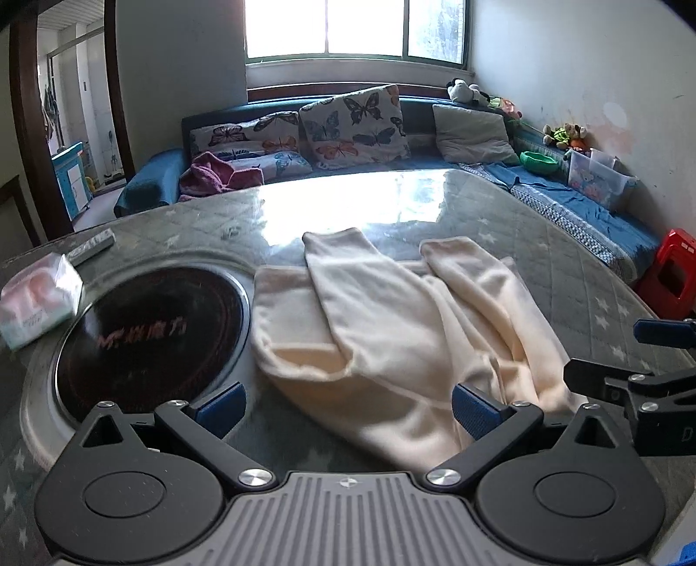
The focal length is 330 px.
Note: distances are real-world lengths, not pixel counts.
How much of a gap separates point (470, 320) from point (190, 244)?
14.31 inches

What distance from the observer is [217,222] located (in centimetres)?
44.3

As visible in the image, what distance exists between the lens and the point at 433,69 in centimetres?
217.1

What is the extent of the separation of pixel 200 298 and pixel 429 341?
0.23 meters

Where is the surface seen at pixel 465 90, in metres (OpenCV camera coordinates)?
(0.803, -1.532, 1.789)

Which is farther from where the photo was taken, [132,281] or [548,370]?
[132,281]

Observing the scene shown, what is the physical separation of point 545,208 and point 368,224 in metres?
1.36

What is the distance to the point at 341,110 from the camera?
61.30 inches

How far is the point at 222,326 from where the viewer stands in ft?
0.94

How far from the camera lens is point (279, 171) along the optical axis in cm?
144.0

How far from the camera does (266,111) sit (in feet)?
5.00

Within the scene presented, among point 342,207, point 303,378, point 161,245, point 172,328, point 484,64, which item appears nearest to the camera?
point 303,378

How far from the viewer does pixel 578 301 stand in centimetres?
31.4

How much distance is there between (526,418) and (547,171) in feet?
6.99

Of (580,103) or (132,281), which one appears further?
(580,103)

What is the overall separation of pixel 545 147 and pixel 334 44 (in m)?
1.80

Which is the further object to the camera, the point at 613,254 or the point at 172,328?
the point at 613,254

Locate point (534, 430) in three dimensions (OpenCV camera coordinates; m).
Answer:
(0.055, 0.036, 0.081)

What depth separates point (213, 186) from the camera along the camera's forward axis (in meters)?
1.21

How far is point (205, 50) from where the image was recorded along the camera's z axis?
4.054 feet

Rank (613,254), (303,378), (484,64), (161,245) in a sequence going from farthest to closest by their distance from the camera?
1. (484,64)
2. (613,254)
3. (161,245)
4. (303,378)

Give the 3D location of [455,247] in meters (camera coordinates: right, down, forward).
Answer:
(0.120, -0.071, 0.355)

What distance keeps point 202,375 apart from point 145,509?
22.1 centimetres
